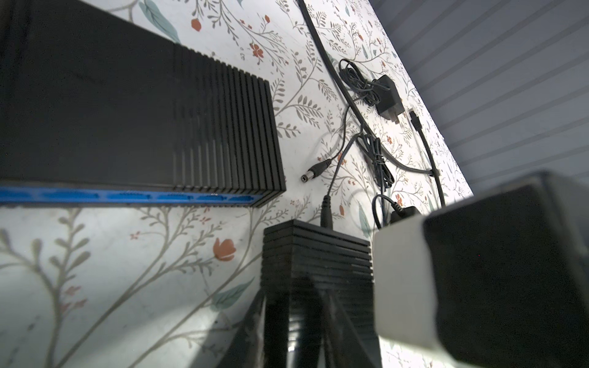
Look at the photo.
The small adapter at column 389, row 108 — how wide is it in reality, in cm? ~3.0 centimeters
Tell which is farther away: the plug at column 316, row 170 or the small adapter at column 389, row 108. The small adapter
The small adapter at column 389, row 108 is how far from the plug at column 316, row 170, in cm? ~19.9 centimeters
